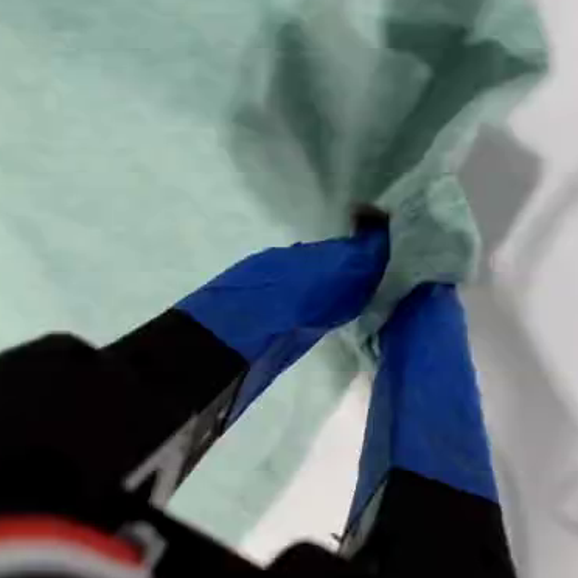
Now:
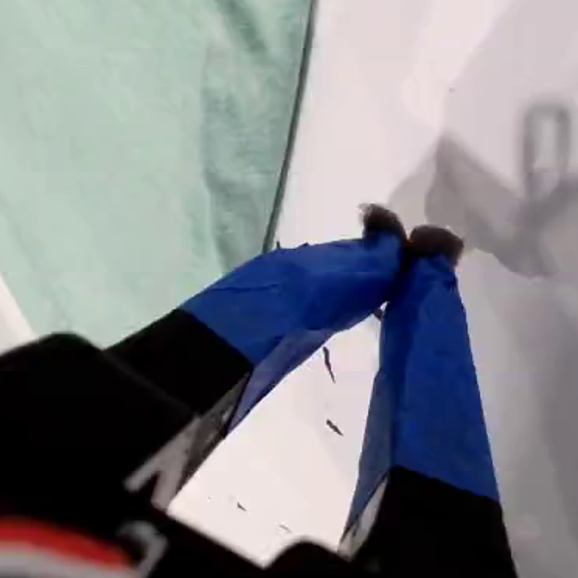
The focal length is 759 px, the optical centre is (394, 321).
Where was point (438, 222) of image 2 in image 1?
hidden
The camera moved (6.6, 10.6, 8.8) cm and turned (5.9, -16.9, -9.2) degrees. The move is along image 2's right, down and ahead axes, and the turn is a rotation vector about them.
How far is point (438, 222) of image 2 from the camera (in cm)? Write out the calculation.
Same point in image 1: hidden, so can't triangulate
Depth by eye ≈ 18.2 cm
